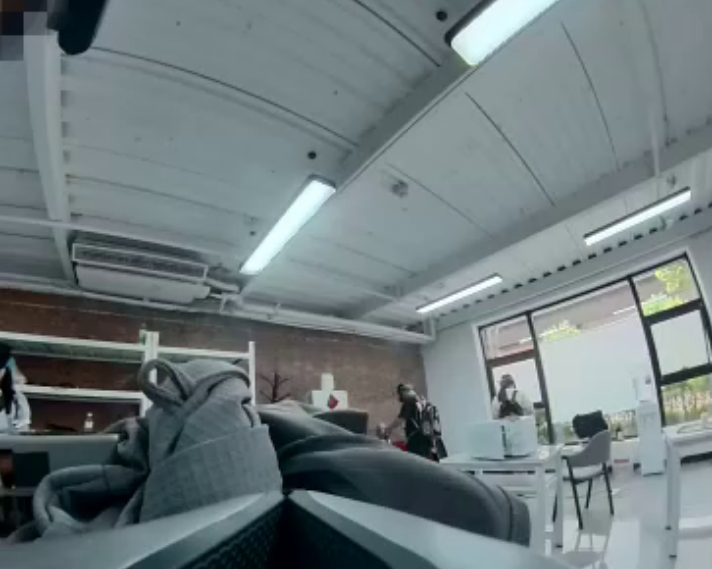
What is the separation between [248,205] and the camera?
238.9 cm

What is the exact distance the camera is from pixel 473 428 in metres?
2.021

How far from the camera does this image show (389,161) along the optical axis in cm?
225.7

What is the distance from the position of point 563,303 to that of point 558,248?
3.955 ft

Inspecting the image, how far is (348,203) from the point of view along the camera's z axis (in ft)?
8.542

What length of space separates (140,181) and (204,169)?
51.5cm

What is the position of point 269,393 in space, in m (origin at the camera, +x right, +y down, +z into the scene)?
(-1.035, 1.313, 3.324)

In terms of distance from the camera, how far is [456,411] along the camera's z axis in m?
4.998

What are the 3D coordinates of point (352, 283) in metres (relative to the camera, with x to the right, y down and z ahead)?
(-0.047, -0.016, 3.819)

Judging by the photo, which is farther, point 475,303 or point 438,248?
point 475,303

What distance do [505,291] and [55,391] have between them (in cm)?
599.7

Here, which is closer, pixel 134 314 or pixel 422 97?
pixel 422 97

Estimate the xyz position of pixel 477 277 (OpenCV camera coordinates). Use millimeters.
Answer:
(1737, -133, 4281)

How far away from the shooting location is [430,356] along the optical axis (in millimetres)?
5650

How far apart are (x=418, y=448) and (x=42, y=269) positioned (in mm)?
4861

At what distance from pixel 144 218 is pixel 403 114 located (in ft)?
7.100

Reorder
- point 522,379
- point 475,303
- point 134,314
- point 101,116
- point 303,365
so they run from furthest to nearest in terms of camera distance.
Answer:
point 475,303
point 522,379
point 303,365
point 134,314
point 101,116

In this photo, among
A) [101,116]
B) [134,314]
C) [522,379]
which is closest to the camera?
[101,116]

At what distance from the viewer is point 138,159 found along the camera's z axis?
170.7 centimetres

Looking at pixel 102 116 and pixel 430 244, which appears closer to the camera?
pixel 102 116

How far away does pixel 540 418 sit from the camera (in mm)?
4170

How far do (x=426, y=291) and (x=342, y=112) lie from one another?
3.095 meters

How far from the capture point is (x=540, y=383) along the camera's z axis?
4.340 meters
